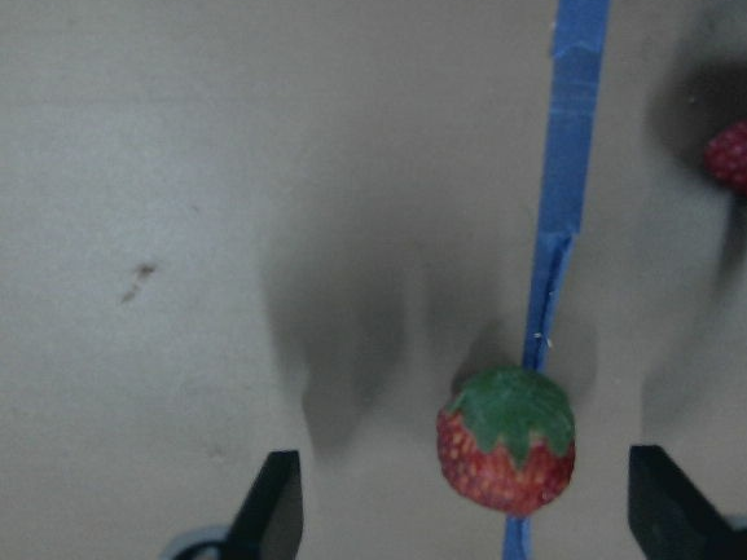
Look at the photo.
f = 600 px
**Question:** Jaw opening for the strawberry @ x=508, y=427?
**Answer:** approximately 3.0 centimeters

